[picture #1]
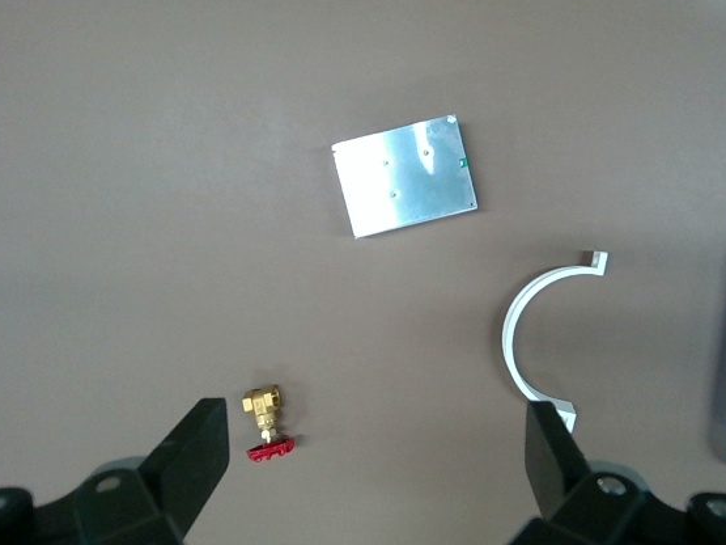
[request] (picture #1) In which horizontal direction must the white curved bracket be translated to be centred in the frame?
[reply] left
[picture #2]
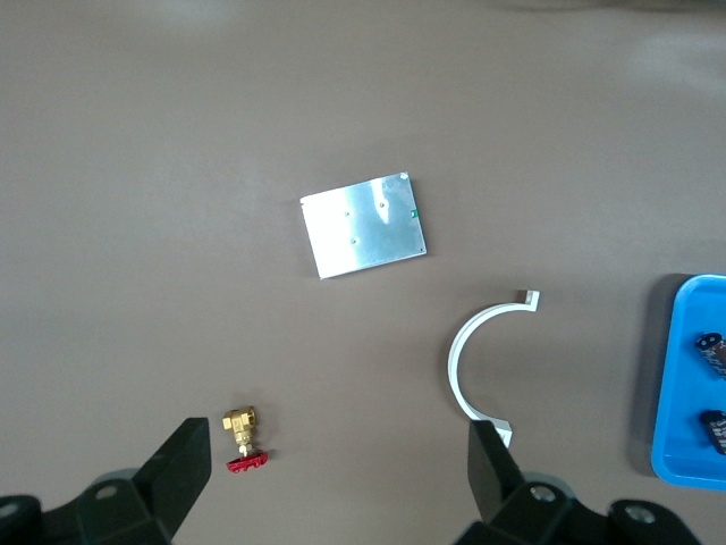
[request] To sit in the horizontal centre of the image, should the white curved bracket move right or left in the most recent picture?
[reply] left
